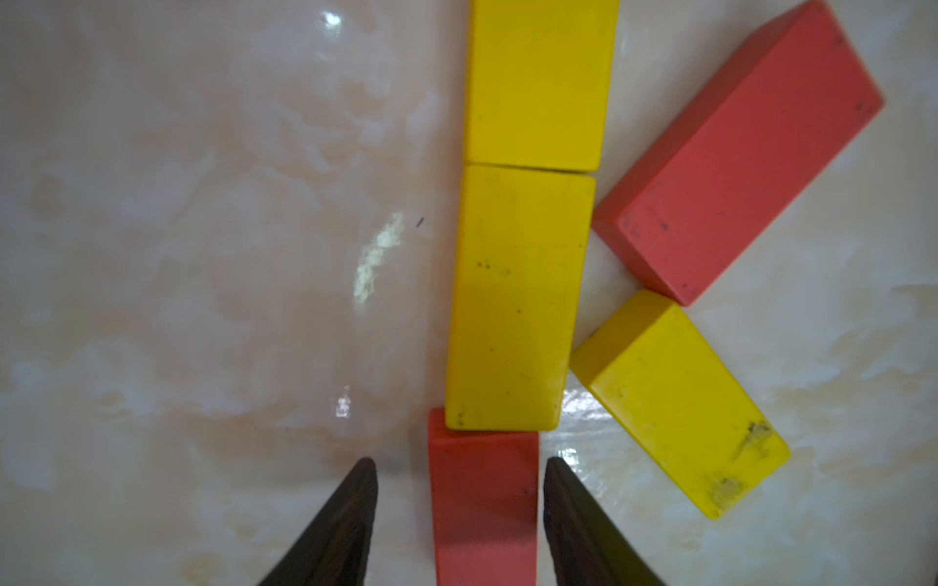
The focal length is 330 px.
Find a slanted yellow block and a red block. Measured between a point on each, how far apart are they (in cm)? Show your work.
Slanted yellow block: pixel (539, 43), depth ≈ 6.7 cm
Red block: pixel (786, 102), depth ≈ 7.3 cm
Difference in the image plane ≈ 5.8 cm
Depth difference = 7.3 - 6.7 = 0.6 cm
Distance = √(difference in the image plane² + depth difference²) = √(5.8² + 0.6²) = 5.8 cm
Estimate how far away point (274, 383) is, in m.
0.092
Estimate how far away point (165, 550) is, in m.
0.101
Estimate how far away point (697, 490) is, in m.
0.094
